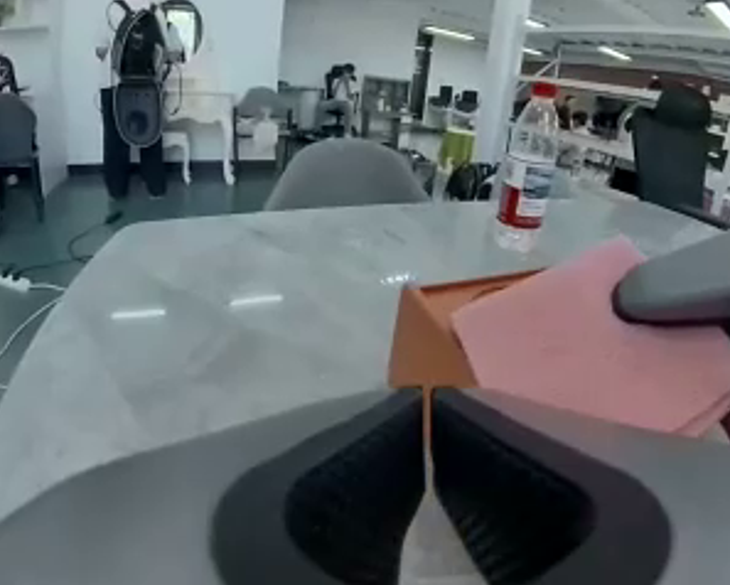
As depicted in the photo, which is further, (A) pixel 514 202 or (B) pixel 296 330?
(A) pixel 514 202

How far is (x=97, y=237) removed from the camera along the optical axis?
194.5cm

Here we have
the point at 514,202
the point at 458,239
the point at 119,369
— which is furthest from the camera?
the point at 458,239

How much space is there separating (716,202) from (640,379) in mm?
2252

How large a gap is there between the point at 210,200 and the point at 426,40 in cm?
412.1

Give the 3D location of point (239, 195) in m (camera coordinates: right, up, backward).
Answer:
(-0.941, 0.689, -2.660)

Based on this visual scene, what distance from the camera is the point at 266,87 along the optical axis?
284.7cm

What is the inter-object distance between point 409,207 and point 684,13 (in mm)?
4998

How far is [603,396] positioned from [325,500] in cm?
11.5

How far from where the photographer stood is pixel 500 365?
161 millimetres

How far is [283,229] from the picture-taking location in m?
0.49

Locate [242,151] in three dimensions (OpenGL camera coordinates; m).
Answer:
(-1.036, 1.119, -2.868)

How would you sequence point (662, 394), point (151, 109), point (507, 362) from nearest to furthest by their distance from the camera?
point (662, 394)
point (507, 362)
point (151, 109)

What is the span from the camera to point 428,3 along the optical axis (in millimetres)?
4280

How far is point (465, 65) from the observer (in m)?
4.68

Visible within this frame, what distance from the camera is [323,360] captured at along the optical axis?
291 mm

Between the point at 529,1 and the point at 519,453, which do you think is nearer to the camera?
the point at 519,453

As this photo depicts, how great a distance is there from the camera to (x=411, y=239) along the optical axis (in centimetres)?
49.0

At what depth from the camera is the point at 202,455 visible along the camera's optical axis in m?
0.08

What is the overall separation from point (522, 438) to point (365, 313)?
269mm

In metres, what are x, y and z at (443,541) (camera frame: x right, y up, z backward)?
(0.036, -0.130, -0.179)

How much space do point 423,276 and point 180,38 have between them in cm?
317.3

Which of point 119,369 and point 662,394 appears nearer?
point 662,394
